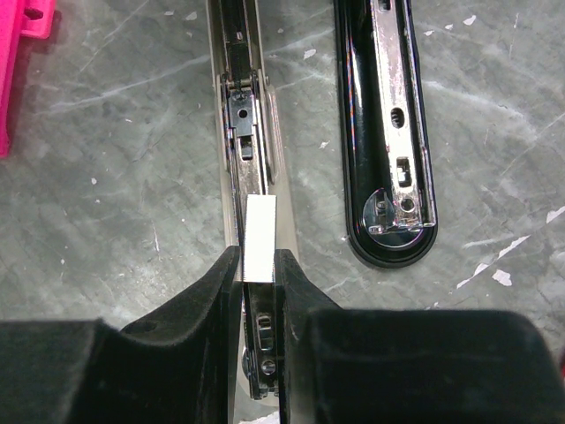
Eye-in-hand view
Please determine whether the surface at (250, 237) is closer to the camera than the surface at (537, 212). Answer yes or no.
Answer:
Yes.
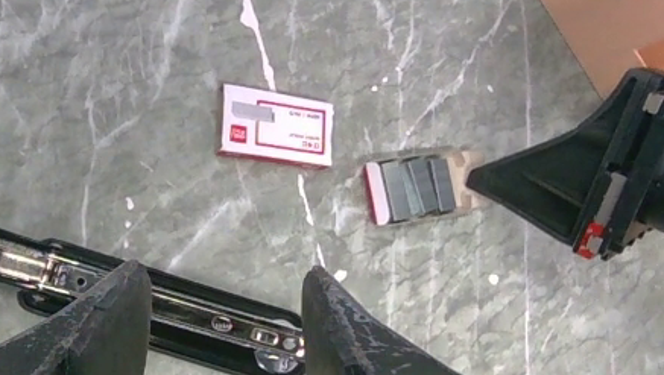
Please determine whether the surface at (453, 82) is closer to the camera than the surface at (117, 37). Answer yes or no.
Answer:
No.
